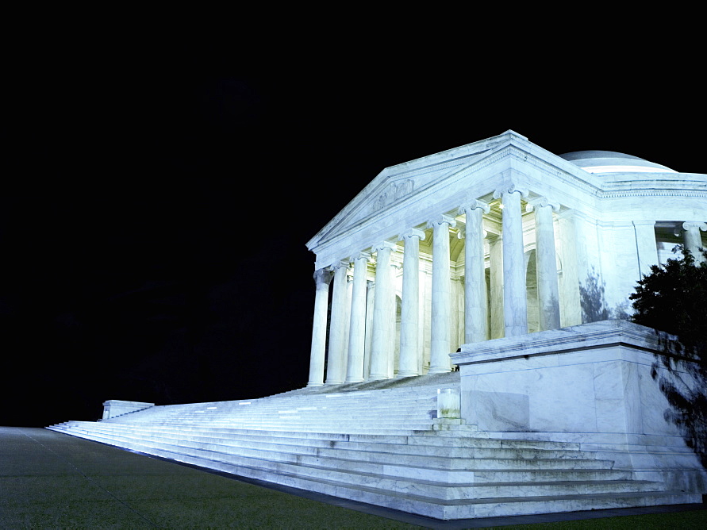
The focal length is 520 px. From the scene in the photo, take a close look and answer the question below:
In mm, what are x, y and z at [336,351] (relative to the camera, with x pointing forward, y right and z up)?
(43698, -1383, -7219)

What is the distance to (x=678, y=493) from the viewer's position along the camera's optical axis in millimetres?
11565

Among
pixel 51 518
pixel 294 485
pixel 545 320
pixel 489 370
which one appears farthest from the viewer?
pixel 545 320

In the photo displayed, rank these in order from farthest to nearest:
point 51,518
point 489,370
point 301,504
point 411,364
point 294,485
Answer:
point 411,364
point 489,370
point 294,485
point 301,504
point 51,518

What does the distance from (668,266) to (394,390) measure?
1420 centimetres

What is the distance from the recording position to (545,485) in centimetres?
1007

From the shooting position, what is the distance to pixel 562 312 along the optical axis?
34.0 metres

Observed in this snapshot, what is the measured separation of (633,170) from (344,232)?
23.8 m

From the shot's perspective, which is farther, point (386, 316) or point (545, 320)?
point (386, 316)

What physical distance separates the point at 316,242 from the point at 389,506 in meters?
40.3

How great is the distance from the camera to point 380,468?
11.4 meters

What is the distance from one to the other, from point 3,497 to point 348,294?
127 ft

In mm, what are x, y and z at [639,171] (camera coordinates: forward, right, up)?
(40012, 22277, 7245)

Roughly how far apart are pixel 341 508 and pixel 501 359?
9.54 metres

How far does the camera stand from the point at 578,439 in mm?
13814

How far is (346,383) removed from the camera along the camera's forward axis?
39052 mm

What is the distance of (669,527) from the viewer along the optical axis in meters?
7.91

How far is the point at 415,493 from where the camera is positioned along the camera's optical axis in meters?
9.31

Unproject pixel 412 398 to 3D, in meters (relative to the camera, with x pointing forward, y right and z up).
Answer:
(22.64, 2.56, -5.82)

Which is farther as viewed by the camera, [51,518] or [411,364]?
[411,364]

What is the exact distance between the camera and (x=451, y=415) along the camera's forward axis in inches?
683

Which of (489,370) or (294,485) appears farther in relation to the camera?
(489,370)

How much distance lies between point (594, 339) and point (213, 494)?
10321 millimetres
